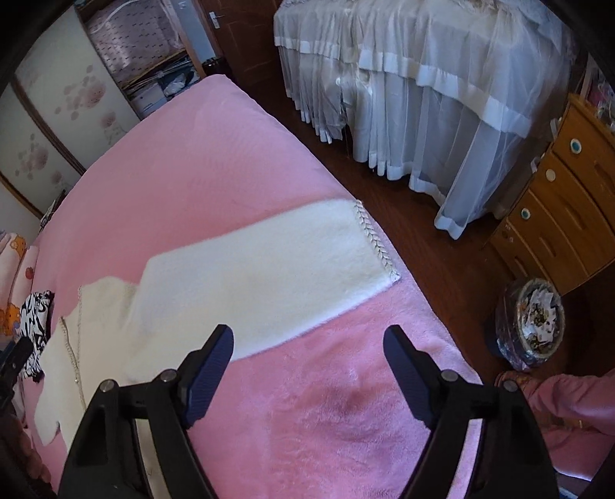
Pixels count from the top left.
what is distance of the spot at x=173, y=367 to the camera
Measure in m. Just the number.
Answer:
0.248
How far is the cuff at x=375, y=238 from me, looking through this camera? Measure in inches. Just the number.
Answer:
10.7
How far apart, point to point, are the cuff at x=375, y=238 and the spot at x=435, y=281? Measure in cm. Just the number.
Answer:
58.1
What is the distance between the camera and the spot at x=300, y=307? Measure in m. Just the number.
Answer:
0.259
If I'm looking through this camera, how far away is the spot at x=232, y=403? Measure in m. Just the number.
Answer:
0.229
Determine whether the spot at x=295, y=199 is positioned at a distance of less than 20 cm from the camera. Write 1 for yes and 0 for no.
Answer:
0
